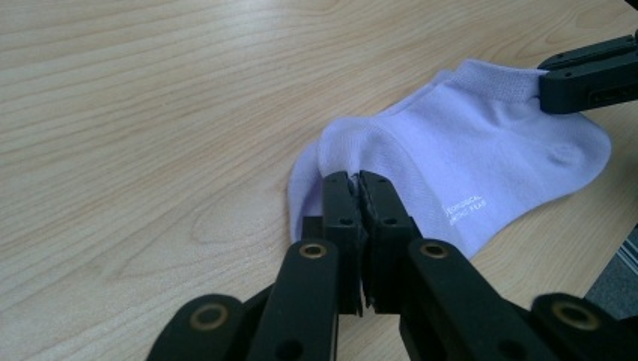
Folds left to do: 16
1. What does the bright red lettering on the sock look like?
The lettering on the sock is white, not red, and it is small printed text.
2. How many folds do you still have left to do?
I have 16 folds left to do.
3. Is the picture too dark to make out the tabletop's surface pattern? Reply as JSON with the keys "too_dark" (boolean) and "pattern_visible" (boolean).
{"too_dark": false, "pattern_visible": true}
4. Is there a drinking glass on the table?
No, there is no drinking glass on the table.
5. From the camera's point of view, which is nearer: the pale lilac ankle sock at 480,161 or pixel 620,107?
the pale lilac ankle sock at 480,161
